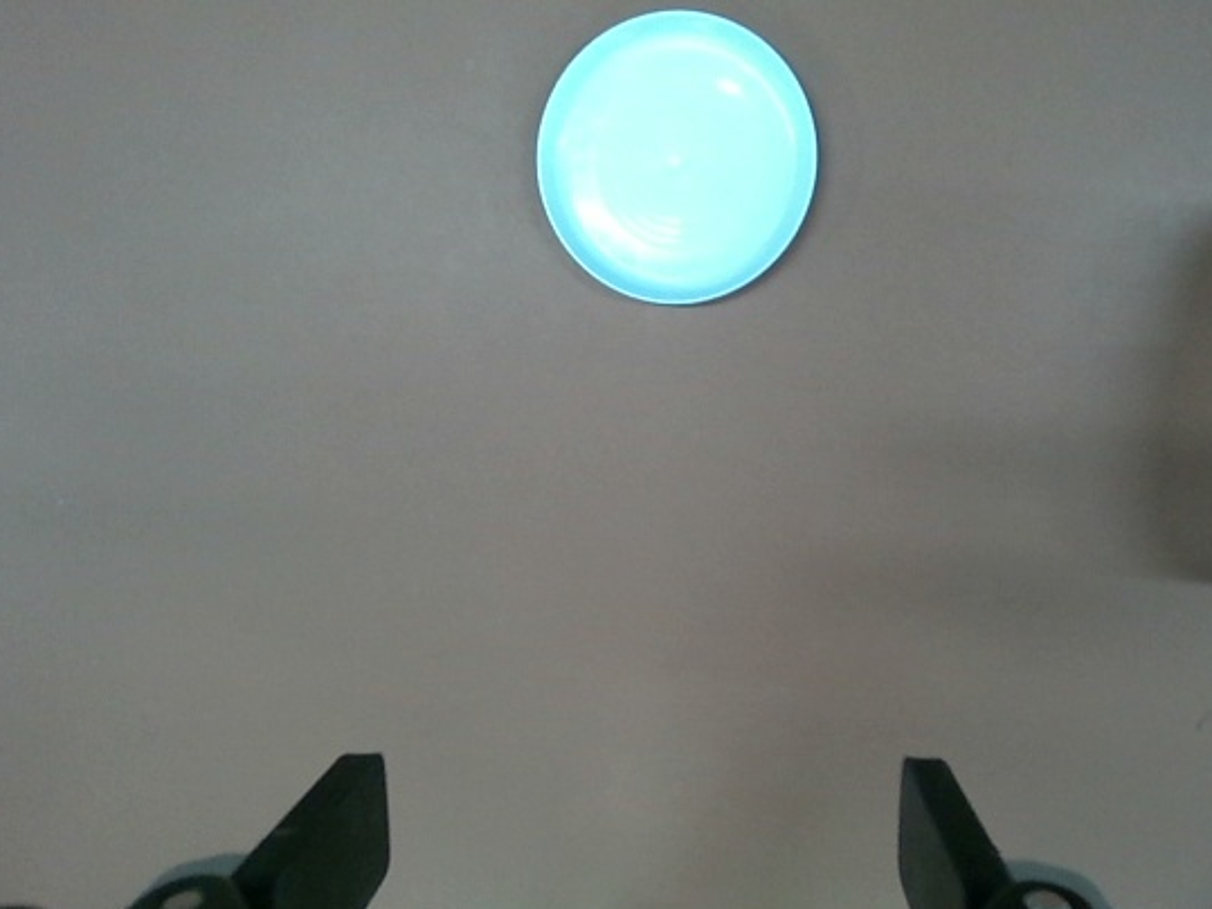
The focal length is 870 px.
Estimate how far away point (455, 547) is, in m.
0.652
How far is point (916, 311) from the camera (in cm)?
59.5
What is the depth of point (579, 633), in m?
0.657
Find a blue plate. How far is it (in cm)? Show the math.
Pixel: (677, 124)
Edge pixels: (677, 12), (677, 302)
Span in the image = 302 − 12 = 290 px
Real span ≈ 18.4 cm
Distance = focal length × real span / span in the image = 870 × 18.4 / 290 = 55.2 cm
